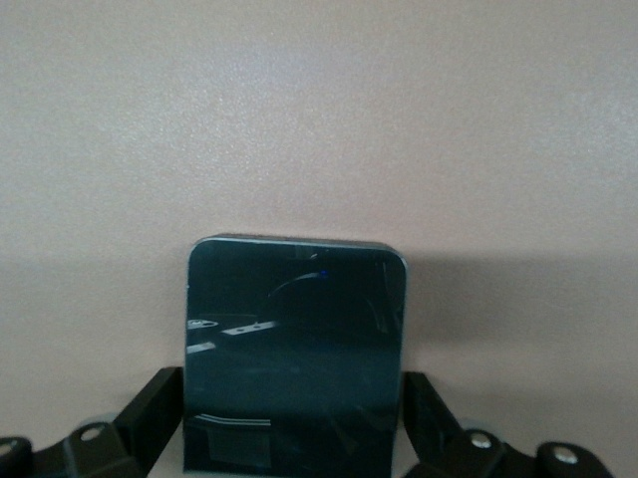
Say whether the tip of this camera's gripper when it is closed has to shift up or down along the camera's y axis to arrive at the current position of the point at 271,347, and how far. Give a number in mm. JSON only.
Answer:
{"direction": "up", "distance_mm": 25}

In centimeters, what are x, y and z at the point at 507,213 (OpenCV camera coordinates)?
(6.6, -1.0, 13.6)

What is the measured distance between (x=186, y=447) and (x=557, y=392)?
0.436 feet

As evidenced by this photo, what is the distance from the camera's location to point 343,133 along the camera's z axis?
0.448 ft

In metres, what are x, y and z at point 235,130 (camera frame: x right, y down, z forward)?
(-0.031, -0.039, 0.138)

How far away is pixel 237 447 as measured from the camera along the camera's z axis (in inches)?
5.06

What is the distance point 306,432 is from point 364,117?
4.33 inches

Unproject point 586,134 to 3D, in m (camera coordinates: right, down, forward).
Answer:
(0.093, -0.037, 0.133)

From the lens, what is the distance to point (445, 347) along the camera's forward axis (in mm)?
140

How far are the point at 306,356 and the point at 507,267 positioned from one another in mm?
78

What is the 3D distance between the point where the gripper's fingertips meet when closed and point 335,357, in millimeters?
45

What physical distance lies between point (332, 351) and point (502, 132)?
96 mm

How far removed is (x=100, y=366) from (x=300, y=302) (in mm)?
84

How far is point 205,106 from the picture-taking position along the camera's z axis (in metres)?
0.14

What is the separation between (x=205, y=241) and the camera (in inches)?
4.88

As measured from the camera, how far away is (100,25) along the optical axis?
5.39 inches

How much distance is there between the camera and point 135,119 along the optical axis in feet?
0.46

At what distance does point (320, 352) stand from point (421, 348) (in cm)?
3.9

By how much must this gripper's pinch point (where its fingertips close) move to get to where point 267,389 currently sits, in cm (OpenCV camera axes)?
(-0.7, -1.0, -3.6)

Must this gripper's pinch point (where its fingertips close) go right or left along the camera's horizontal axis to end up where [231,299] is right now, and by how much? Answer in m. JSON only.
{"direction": "left", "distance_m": 0.018}

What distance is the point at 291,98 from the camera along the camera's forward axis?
0.447ft

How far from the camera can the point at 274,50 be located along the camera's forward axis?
5.33 inches
